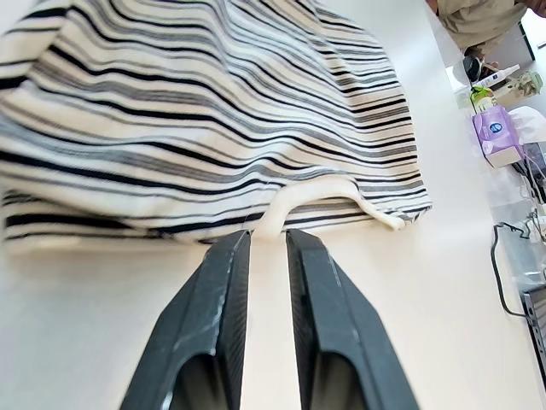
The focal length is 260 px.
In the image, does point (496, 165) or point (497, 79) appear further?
point (497, 79)

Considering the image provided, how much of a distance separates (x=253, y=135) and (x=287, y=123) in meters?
0.039

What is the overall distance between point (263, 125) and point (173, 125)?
6.5 centimetres

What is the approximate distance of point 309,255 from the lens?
74 millimetres

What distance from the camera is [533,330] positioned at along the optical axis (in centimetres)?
44.9

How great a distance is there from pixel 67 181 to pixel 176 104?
0.064 m

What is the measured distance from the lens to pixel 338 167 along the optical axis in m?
0.218

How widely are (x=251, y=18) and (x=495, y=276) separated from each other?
1.568 feet

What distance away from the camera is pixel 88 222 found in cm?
10.7

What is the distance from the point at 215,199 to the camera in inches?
5.38

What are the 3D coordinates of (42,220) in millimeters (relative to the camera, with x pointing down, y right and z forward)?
(0, -88, 99)

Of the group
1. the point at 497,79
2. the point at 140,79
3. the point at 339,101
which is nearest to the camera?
the point at 140,79

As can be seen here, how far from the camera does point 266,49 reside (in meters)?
0.205

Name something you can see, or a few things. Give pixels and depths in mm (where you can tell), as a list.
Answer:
- dark cable (494,259)
- small purple box (495,137): 613 mm

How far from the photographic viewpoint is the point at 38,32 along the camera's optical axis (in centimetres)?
11.1

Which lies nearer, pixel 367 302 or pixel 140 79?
pixel 367 302

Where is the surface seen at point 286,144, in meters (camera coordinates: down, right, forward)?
(-0.054, 0.010, 0.185)

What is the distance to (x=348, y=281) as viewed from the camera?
2.61 inches
